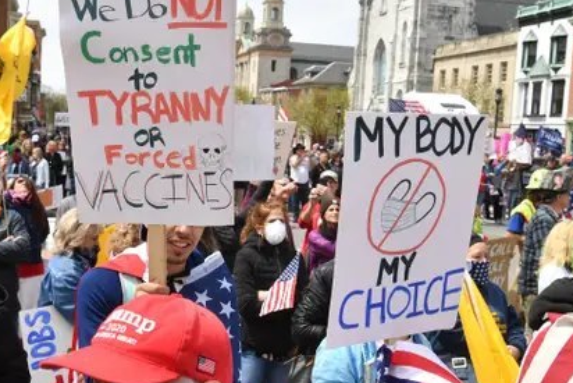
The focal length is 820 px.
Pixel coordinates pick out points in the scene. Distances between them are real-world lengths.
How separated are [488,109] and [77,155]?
66.7 metres

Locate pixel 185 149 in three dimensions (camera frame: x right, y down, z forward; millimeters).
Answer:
(-421, -174, 3404)

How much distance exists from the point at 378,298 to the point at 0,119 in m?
3.75

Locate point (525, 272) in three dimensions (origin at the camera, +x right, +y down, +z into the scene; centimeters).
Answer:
(214, 73, 756)

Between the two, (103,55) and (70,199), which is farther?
(70,199)

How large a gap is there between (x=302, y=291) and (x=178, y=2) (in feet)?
8.89

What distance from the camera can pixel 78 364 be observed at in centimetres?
173

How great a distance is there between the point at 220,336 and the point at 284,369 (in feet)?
12.8

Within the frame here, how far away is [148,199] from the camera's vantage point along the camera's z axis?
11.2 ft

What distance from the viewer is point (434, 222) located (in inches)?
126

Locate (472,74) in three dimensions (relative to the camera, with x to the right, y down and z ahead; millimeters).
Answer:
(16478, -10397, 75039)

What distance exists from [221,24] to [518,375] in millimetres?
1848

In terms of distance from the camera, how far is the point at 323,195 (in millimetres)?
8705

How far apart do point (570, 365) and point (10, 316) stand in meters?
2.31

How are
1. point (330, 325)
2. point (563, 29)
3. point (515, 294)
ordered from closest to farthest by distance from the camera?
point (330, 325) < point (515, 294) < point (563, 29)

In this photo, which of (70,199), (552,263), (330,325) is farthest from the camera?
(70,199)

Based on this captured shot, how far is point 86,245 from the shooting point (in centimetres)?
546

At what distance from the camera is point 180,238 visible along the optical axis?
4025 millimetres

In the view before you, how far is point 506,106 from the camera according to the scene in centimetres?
6776

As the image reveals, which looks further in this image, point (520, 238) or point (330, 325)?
point (520, 238)

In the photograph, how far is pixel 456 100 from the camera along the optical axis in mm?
27342

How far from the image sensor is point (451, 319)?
10.7 ft

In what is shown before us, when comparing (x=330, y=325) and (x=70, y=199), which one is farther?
(x=70, y=199)
